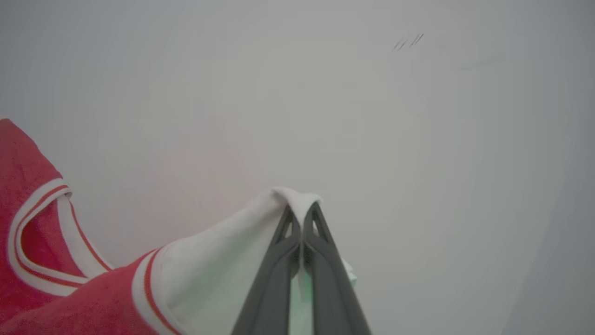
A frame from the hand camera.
Prompt: Depth reading at the point at column 418, row 256?
A: 16.6cm
B: 34.2cm
Response: B

Prompt: How far does the camera sit from the point at column 356, row 185?
A: 33.6cm
B: 61.5cm
C: 112.5cm
Response: A

Prompt: What's the distance to the point at column 85, row 86 from the camera position?
A: 136.7cm
B: 33.4cm
C: 276.4cm
D: 67.6cm
Response: B

Prompt: The point at column 135, row 116 is how far from the camera?
A: 9.9cm
B: 22.0cm
C: 14.8cm
D: 32.8cm
Response: D

Prompt: What's the camera's distance to the point at column 392, row 216?
A: 13.7cm
B: 33.7cm
C: 21.5cm
D: 8.7cm
Response: B

Prompt: Estimate the distance from the camera to the point at column 519, row 25.
A: 31.8cm
B: 300.3cm
C: 142.1cm
D: 67.3cm
Response: A

